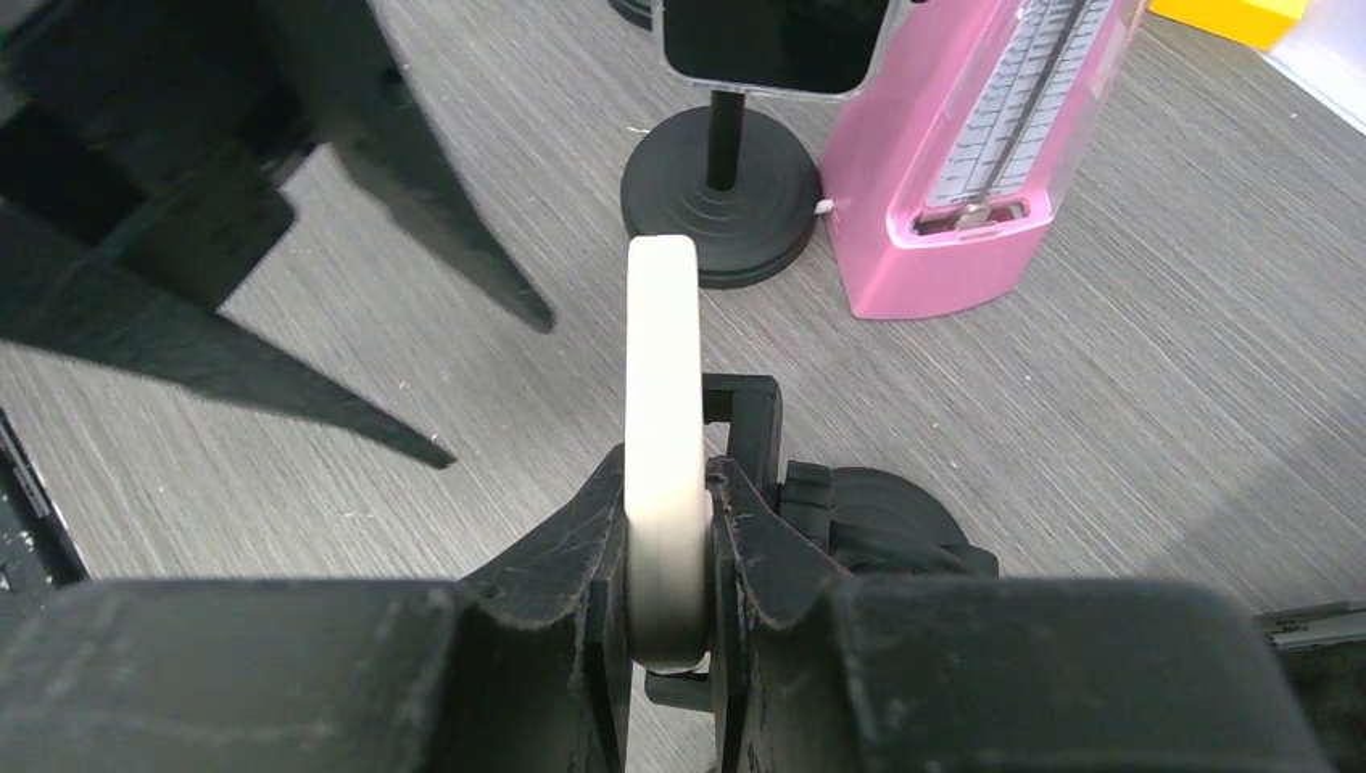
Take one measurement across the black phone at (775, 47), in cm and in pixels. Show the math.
Physical span ≈ 6.9 cm
Edges: (664, 47), (875, 47)
Apparent span = 875 - 664 = 211 px
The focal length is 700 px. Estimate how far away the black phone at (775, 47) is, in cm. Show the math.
Depth = focal length × physical span / apparent span = 700 × 6.9 / 211 = 22.9 cm
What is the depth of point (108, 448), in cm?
36.1
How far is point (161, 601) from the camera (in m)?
0.034
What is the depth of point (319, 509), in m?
0.351
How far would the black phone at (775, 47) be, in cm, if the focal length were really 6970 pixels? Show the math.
Depth = focal length × physical span / apparent span = 6970 × 6.9 / 211 = 227.9 cm
